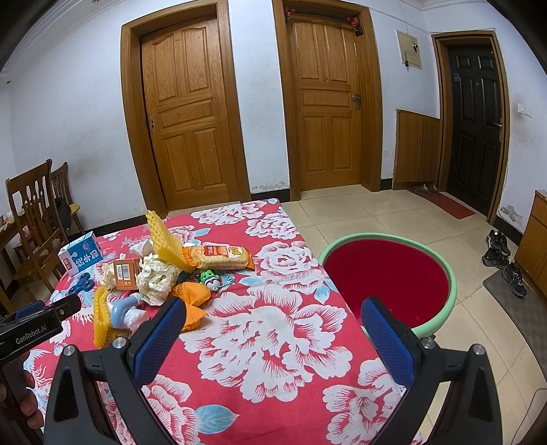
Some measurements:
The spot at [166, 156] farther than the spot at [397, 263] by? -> Approximately 1.428 meters
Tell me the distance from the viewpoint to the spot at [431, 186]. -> Approximately 2.002 meters
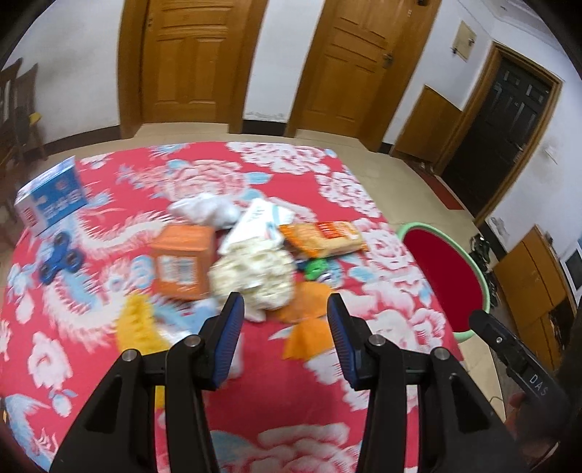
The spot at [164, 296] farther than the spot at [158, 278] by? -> Approximately 0.028 meters
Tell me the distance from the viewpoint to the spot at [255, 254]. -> Approximately 0.150 meters
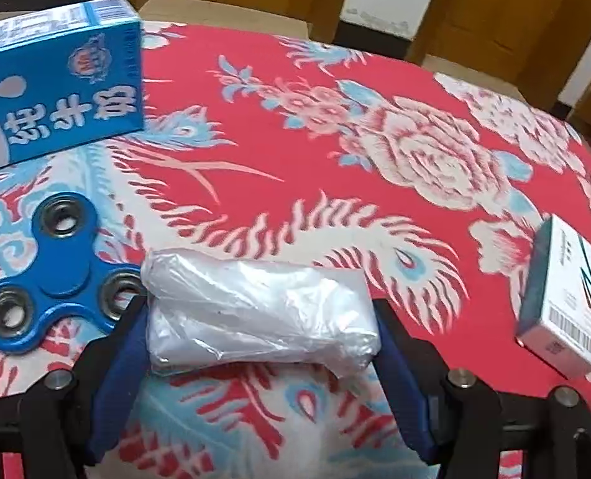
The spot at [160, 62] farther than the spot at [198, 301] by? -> Approximately 0.122 meters
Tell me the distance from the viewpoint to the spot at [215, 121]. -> Approximately 0.201 meters
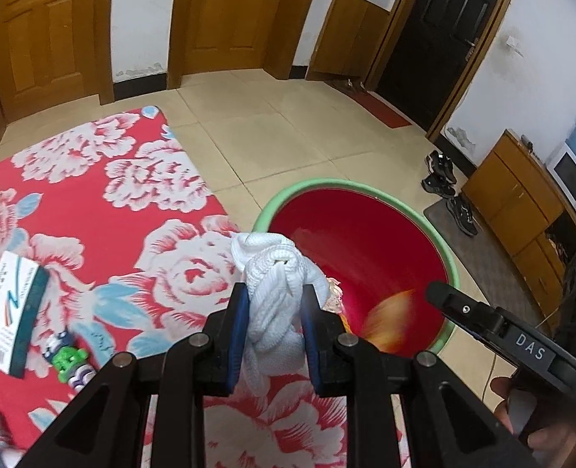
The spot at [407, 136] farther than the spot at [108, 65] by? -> Approximately 0.847 meters
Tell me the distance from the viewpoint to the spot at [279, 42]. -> Approximately 1.604 meters
